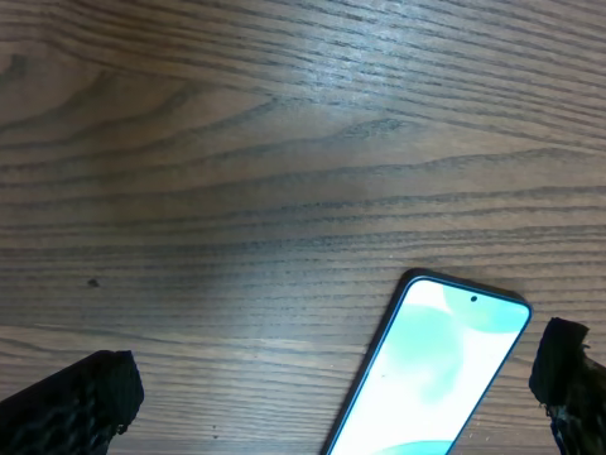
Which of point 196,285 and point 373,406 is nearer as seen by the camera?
point 196,285

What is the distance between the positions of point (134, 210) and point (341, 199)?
0.297ft

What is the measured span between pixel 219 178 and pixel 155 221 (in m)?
0.034

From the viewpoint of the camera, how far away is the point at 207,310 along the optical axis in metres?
0.203

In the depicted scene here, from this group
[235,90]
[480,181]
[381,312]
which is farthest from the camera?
[381,312]

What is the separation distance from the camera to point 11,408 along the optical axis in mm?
68

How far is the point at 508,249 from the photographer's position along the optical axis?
20.5cm

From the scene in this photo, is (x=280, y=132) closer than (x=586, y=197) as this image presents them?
Yes

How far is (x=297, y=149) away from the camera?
17.6 cm

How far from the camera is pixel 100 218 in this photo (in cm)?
18.0

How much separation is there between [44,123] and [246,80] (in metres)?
0.080

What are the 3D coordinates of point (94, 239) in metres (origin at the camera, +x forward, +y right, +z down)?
(0.184, -0.091, 0.005)

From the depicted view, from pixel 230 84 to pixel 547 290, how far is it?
193 millimetres

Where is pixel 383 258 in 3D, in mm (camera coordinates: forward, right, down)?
(200, 40, 15)

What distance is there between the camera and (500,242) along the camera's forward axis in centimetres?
20.2

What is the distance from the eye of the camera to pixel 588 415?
0.251 ft

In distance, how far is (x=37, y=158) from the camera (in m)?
0.169

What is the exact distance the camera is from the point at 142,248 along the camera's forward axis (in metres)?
0.187

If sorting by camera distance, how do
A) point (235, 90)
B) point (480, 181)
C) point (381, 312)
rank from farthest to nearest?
point (381, 312), point (480, 181), point (235, 90)

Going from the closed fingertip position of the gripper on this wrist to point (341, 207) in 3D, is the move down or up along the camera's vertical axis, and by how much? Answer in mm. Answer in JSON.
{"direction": "up", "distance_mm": 43}

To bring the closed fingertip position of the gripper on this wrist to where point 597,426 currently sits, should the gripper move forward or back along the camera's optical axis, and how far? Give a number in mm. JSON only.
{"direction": "back", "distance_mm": 21}

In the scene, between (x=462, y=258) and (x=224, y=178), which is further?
(x=462, y=258)

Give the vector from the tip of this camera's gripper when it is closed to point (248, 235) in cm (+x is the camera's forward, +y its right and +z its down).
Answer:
(9.4, -2.9, -3.0)

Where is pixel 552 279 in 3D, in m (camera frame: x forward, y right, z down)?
(0.215, 0.135, 0.028)

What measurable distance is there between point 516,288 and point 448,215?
63 millimetres

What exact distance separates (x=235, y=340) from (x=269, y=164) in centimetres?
9.3

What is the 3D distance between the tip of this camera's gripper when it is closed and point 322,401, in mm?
152
